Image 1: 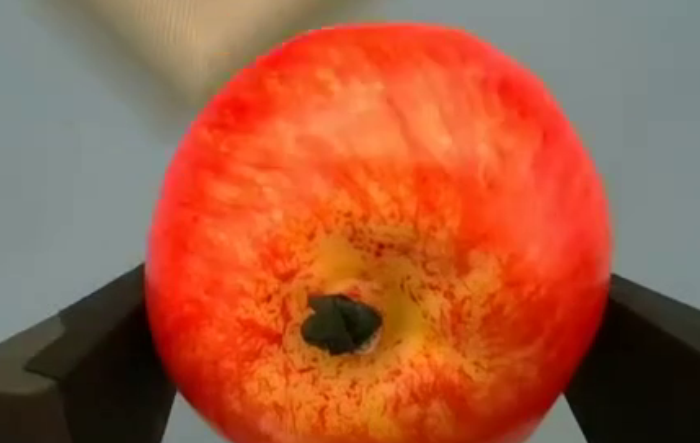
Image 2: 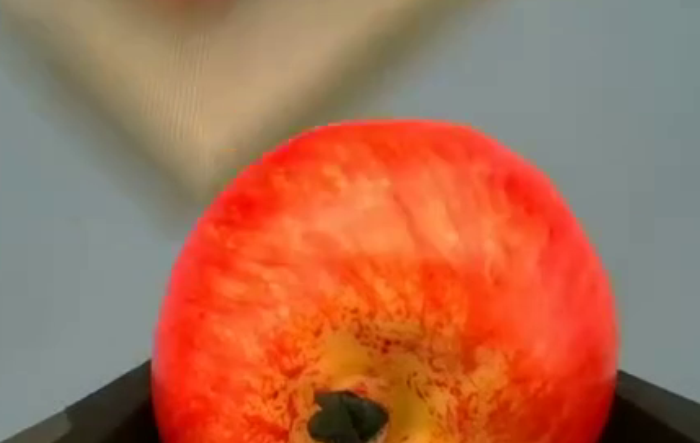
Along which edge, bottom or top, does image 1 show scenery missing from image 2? Bottom
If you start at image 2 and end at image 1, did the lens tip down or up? Down
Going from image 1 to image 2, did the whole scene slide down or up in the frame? Down
